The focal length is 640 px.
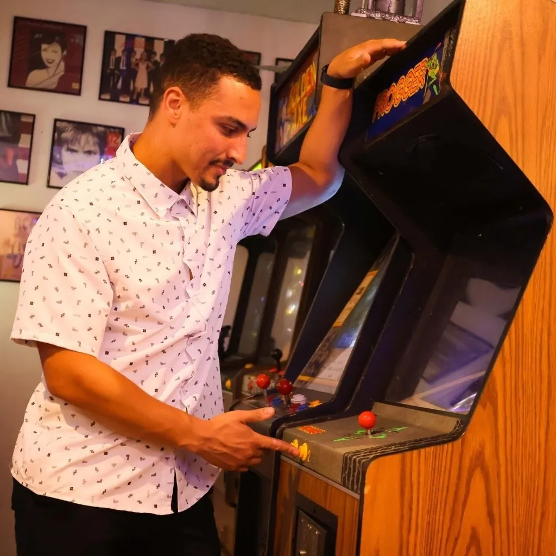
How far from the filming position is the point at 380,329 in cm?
152

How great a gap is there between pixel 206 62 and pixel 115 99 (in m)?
2.08

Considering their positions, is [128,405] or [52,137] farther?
[52,137]

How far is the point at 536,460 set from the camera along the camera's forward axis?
42.9 inches

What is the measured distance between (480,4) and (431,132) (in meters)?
0.25

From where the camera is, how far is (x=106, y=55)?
10.9 feet

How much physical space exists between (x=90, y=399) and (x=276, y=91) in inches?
50.5

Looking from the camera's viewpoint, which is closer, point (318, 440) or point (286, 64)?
point (318, 440)

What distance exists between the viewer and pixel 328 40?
1.60 m

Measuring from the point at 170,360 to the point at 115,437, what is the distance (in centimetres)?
19

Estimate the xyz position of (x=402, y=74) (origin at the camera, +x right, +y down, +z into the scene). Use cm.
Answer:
(26, -42, 132)

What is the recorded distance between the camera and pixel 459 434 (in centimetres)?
107

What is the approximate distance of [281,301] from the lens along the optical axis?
2750 millimetres

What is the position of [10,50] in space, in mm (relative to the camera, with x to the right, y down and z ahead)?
(-1360, -1153, 3262)

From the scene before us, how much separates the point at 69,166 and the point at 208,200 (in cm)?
205

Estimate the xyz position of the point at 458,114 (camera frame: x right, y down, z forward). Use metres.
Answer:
(0.32, -0.29, 1.13)

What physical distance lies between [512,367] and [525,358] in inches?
1.1

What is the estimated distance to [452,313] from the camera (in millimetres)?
1412

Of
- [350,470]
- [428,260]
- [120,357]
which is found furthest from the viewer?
[428,260]

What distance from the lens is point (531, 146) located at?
1.11 metres

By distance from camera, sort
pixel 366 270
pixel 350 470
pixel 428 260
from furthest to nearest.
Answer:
pixel 366 270 > pixel 428 260 > pixel 350 470

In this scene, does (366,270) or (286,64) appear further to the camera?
(286,64)

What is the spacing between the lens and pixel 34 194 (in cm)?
325
